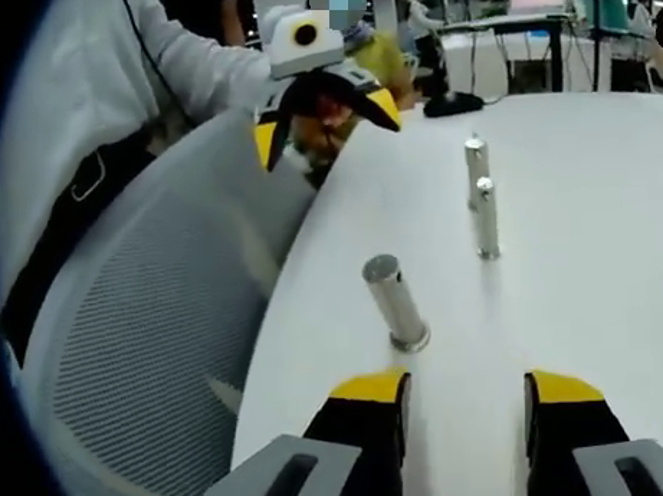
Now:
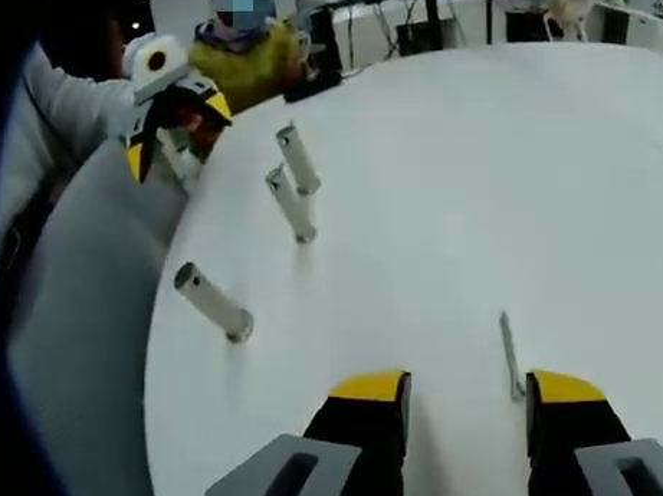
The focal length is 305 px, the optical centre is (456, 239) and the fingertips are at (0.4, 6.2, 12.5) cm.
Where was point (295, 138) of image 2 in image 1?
[484, 153]
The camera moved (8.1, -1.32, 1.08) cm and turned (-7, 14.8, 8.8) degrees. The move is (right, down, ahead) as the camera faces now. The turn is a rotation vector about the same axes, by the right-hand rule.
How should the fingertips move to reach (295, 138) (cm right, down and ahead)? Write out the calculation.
In image 1: (484, 153)
Lens distortion: too large to triangulate
Depth by eye ≈ 21.9 cm
Right of the camera ≈ -13.5 cm
Down from the camera ≈ -8.4 cm
From the fingertips = (right, down, depth) - fingertips = (-13.5, -8.4, 21.9) - (0.4, 6.2, 12.5) = (-13.9, -14.6, 9.4) cm
If I closed now, would that point be between the fingertips? no
